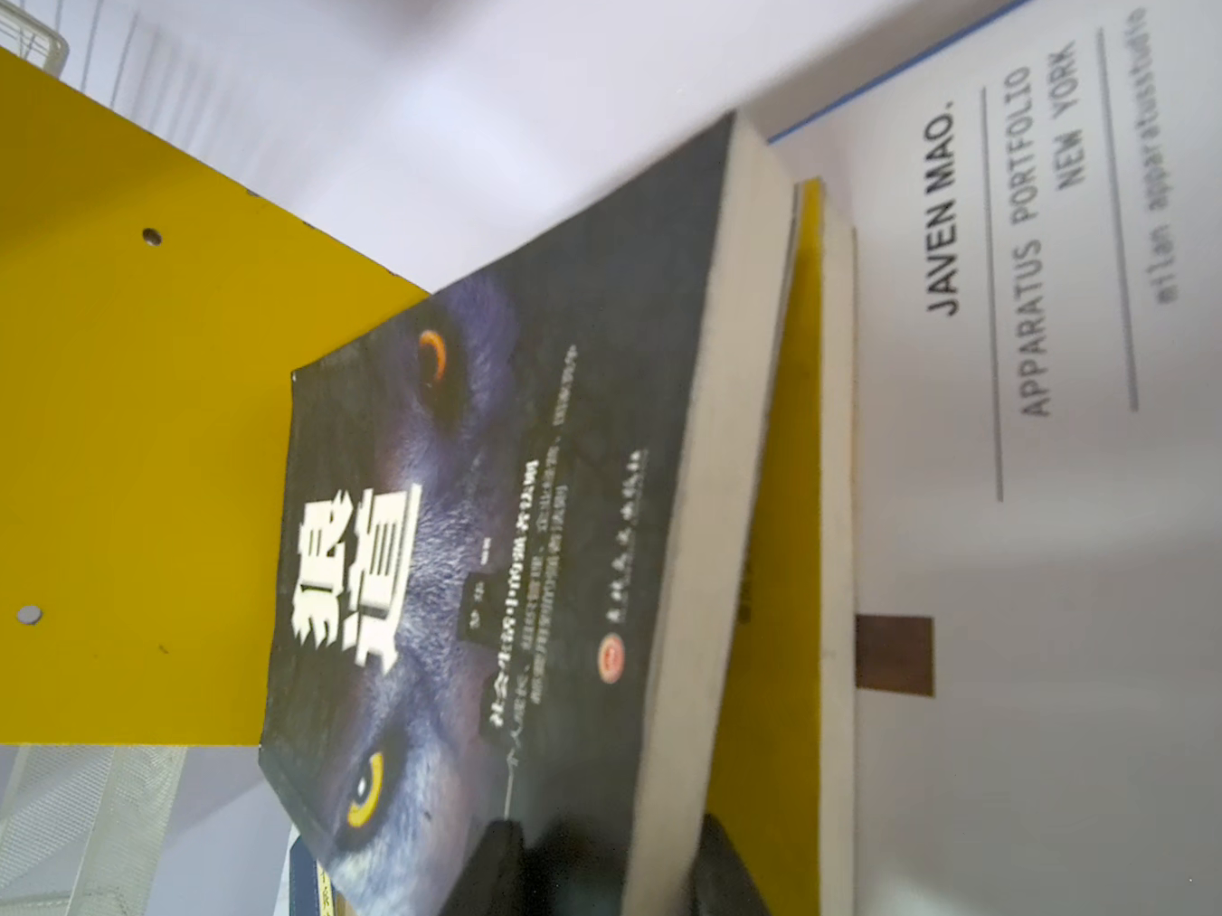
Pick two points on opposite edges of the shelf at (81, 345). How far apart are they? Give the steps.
Physical span ≈ 20.3 cm
Endpoints: (81, 96), (81, 743)
Span in pixels = 743 - 96 = 647 px
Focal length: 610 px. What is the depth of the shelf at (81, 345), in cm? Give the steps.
Depth = focal length * physical span / span in pixels = 610 * 20.3 / 647 = 19.1 cm
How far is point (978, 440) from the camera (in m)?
0.104
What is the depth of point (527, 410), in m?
0.115
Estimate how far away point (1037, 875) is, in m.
0.086
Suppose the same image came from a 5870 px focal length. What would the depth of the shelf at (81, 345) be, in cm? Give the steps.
Depth = focal length * physical span / span in pixels = 5870 * 20.3 / 647 = 184.2 cm
